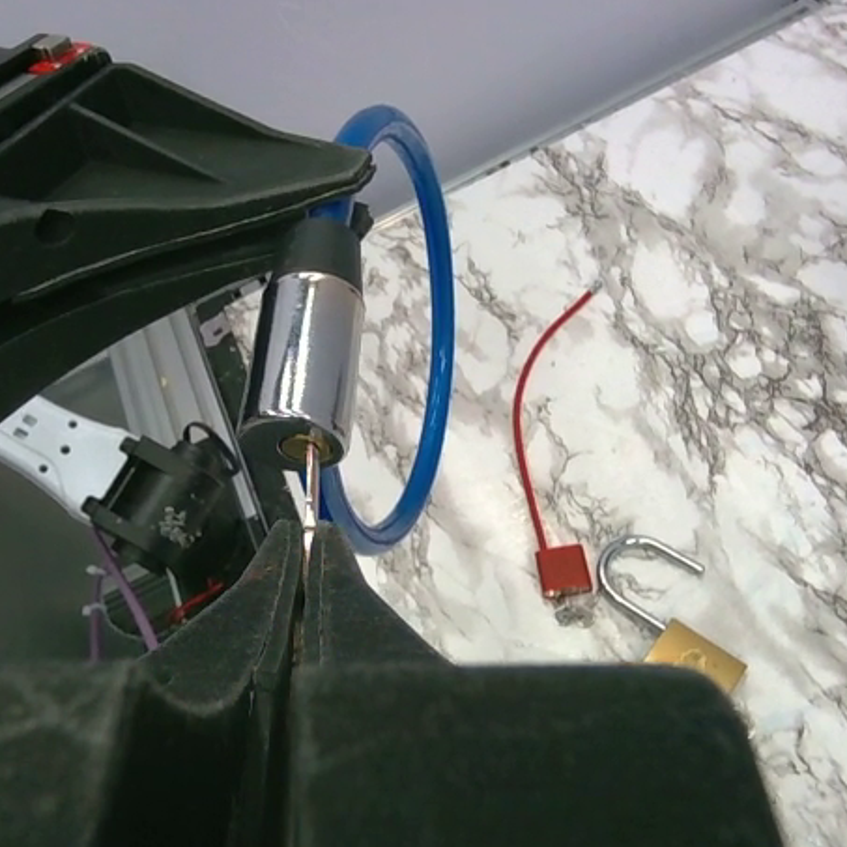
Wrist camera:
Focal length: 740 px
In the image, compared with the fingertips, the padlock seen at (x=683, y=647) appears lower.
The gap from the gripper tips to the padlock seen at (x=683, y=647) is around 0.399 metres.
